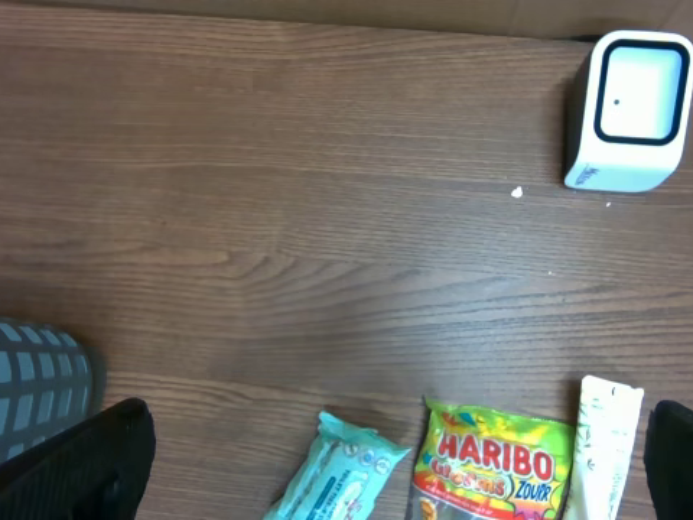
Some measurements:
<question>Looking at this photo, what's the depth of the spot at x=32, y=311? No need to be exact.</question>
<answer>About 19 in</answer>
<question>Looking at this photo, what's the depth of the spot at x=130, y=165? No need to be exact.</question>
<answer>About 20 in</answer>
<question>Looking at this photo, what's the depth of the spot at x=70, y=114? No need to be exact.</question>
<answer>About 20 in</answer>
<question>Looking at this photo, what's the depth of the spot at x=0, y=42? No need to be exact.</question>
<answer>About 21 in</answer>
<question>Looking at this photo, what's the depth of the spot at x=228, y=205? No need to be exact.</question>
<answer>About 19 in</answer>
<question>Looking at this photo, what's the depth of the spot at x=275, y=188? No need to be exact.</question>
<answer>About 19 in</answer>
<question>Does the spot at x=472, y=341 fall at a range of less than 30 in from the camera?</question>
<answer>Yes</answer>
